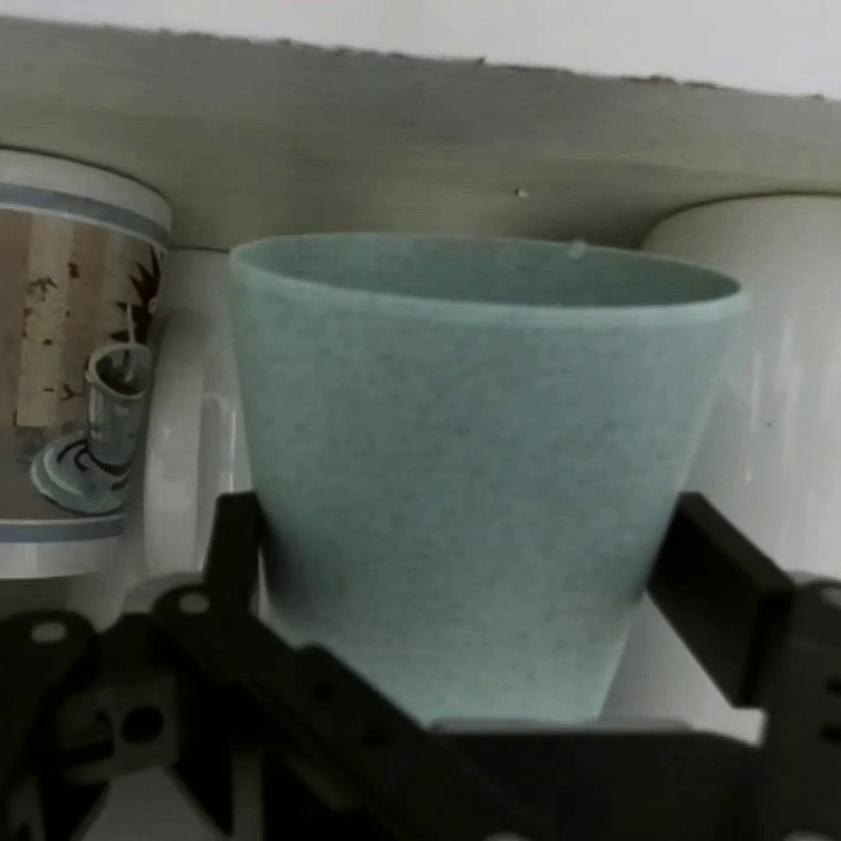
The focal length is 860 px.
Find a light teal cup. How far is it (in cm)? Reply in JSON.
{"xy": [478, 375], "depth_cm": 11.4}
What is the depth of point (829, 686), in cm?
9.3
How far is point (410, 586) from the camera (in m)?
0.132
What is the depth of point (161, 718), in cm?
11.7
